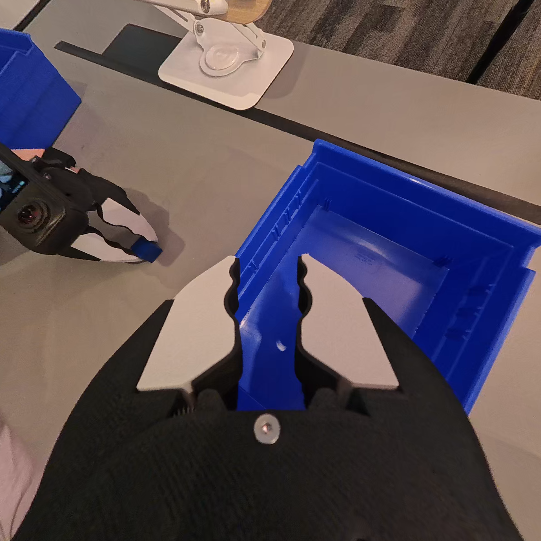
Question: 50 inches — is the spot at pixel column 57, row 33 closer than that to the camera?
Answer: yes

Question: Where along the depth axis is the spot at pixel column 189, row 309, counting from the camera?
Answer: About 3.5 inches.

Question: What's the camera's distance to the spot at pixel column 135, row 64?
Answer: It's about 18.0 inches away.

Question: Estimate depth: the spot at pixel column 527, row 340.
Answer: Looks like 9.8 inches.

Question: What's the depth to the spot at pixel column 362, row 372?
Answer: It's 2.6 inches away.

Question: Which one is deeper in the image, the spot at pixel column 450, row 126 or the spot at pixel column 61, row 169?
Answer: Probably the spot at pixel column 450, row 126.

